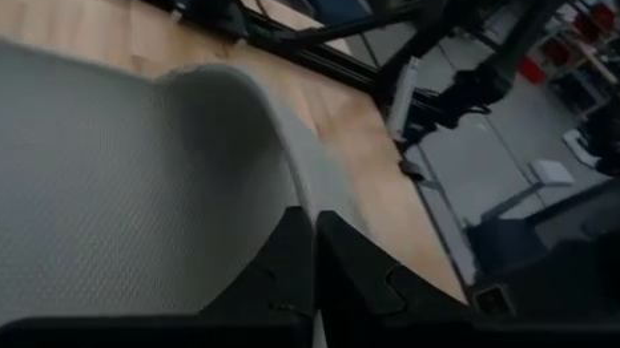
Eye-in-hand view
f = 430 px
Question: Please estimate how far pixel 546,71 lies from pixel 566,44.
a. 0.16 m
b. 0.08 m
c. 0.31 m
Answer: c.

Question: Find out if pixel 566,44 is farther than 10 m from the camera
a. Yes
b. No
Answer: b.

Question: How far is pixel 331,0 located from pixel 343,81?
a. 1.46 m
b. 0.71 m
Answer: a.

